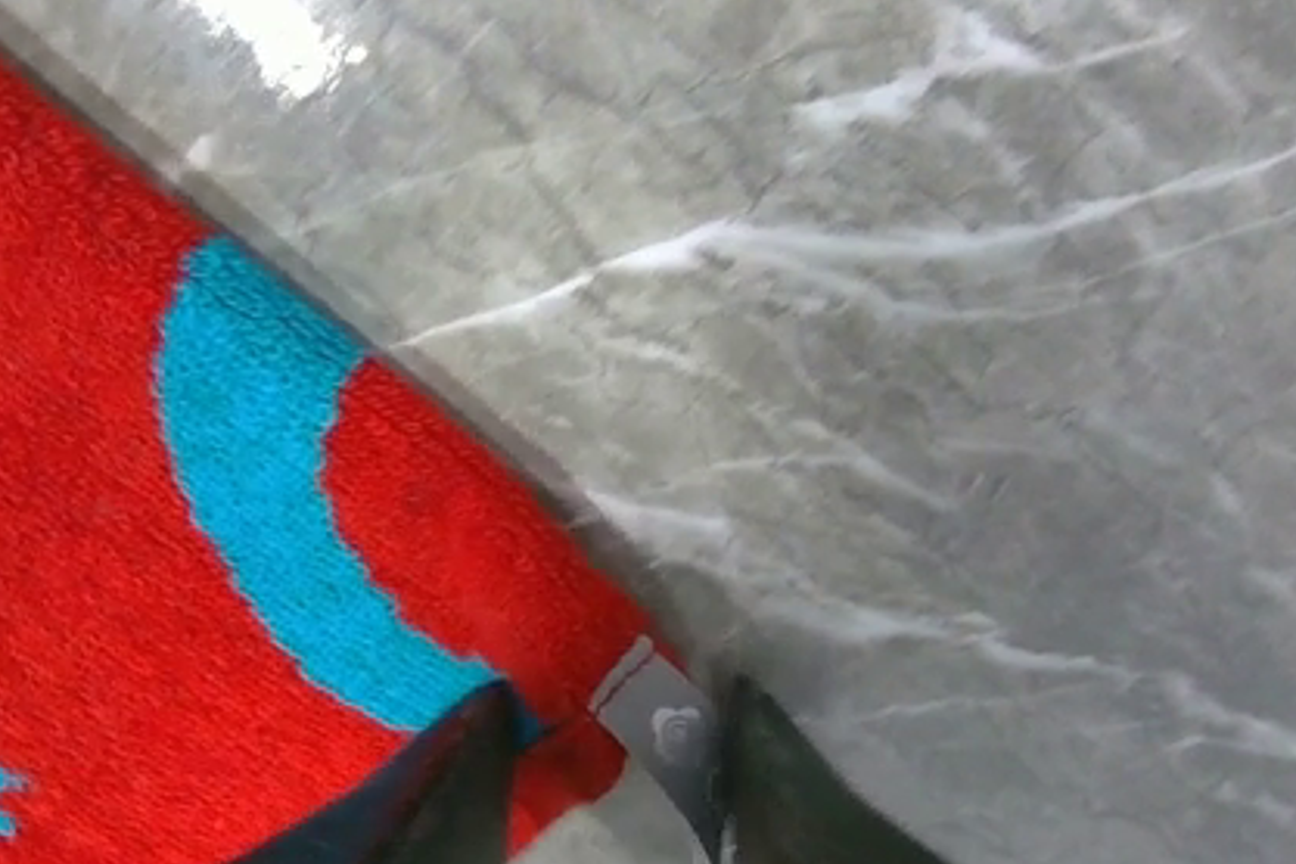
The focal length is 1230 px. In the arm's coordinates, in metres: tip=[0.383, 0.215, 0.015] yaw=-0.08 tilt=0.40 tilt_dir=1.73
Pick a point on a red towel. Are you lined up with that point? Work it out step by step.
Red towel: at (60, 560)
Spot straight below the gripper: (618, 713)
Gap right in the picture: about -0.067 m
Gap up in the picture: about 0.018 m
Picture right, in the arm's axes = (cos(yaw), sin(yaw)) = (cos(-0.08), sin(-0.08)) = (0.997, -0.080)
Picture up, in the arm's axes = (-sin(yaw), cos(yaw)) = (0.080, 0.997)
Move = gap right * picture right + gap up * picture up = -0.067 * (0.997, -0.080) + 0.018 * (0.080, 0.997) = (-0.065, 0.023) m
Goal = tip + move = (0.383, 0.215) + (-0.065, 0.023) = (0.318, 0.238) m
Distance to move = sqrt((-0.065)^2 + 0.023^2) = 0.069 m
Lined up (within 0.02 m)? 0.069 >= 0.02, so no
